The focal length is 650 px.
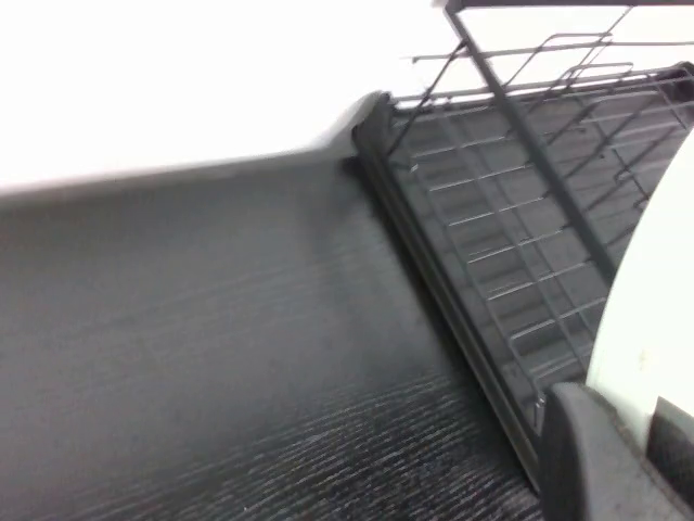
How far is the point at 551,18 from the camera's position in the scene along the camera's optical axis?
0.51 metres

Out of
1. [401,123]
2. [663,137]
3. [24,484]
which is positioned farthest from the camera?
[663,137]

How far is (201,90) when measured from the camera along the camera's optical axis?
1.307 ft

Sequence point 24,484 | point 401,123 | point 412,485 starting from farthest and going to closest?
point 401,123
point 412,485
point 24,484

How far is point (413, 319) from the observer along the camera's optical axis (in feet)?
1.50

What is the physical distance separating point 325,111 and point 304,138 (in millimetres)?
29

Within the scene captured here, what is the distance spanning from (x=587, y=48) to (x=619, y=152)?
11.2 cm

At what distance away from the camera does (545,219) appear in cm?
53.4

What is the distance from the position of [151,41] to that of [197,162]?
0.12 meters

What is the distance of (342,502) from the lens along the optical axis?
1.239ft

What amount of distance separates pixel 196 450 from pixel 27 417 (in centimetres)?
8.9

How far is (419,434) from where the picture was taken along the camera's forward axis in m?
0.42

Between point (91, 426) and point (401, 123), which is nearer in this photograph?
point (91, 426)

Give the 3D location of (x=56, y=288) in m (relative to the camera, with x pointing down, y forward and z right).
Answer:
(0.011, 0.382, -0.165)

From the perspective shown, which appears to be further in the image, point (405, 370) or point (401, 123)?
point (401, 123)

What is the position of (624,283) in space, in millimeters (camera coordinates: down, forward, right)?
(3, 142, 60)

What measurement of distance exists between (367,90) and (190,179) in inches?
5.65

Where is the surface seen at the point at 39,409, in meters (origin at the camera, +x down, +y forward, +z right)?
(0.073, 0.346, -0.159)

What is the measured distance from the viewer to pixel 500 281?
48.5 centimetres

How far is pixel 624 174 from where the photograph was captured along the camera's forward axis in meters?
0.60

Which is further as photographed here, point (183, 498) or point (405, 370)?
point (405, 370)

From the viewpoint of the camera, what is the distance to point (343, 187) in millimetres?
499
